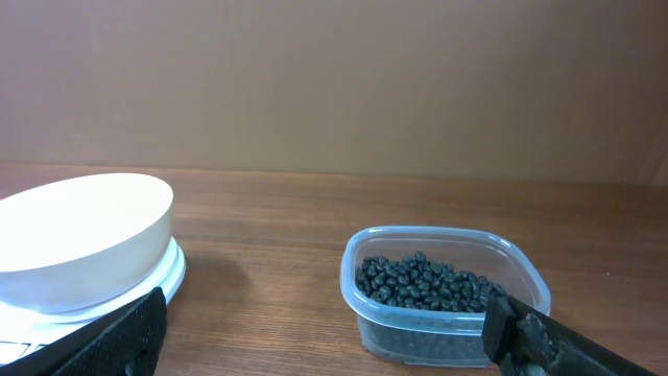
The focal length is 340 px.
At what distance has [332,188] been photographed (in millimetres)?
580

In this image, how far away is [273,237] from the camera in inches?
17.66

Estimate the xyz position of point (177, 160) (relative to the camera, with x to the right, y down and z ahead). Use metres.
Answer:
(-0.294, -0.052, 0.650)

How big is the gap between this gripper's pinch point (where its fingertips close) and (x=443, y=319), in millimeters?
170

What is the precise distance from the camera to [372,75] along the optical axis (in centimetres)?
55.1

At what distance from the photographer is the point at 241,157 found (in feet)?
2.087

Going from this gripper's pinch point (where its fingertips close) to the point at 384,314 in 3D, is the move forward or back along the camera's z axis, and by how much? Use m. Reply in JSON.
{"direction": "forward", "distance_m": 0.146}

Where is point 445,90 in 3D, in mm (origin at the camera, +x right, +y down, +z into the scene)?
(187, -159, 551)

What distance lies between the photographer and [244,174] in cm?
62.8

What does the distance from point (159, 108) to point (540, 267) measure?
64.1 centimetres

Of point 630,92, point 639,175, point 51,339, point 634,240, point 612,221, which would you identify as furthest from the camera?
point 639,175

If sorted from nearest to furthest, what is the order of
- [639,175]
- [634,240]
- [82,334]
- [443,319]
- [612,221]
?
[82,334] → [443,319] → [634,240] → [612,221] → [639,175]

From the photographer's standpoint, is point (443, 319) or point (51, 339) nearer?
point (443, 319)

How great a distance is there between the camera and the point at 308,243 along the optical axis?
43.7cm

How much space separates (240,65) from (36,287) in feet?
1.396

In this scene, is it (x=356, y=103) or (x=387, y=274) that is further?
(x=356, y=103)

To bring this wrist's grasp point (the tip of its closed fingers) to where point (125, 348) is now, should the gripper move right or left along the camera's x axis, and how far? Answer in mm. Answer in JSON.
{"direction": "left", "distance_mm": 46}

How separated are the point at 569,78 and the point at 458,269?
408mm

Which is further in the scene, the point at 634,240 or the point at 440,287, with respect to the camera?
the point at 634,240

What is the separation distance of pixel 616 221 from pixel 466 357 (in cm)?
39.1

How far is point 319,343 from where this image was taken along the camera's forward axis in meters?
0.303

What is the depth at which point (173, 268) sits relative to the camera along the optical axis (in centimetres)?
34.2

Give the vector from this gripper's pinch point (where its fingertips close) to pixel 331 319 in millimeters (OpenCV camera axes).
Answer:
(1, 93, 233)

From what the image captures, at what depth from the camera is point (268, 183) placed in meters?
0.596

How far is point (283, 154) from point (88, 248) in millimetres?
344

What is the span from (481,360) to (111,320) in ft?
0.913

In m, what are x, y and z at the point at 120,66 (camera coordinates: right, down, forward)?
(-0.363, -0.209, 0.580)
